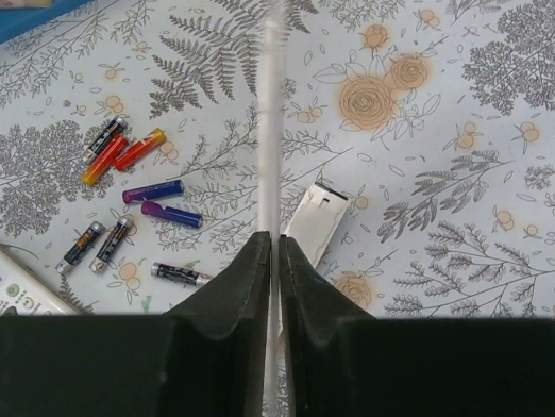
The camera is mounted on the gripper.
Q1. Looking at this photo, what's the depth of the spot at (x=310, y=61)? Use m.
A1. 0.319 m.

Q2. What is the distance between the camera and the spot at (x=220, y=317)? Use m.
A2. 0.078 m.

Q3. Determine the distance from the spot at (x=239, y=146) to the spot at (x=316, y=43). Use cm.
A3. 10.3 cm.

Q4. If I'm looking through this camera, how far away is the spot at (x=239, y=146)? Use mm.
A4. 309 mm.

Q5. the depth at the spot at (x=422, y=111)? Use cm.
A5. 30.6 cm.

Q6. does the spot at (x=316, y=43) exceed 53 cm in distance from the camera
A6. No.

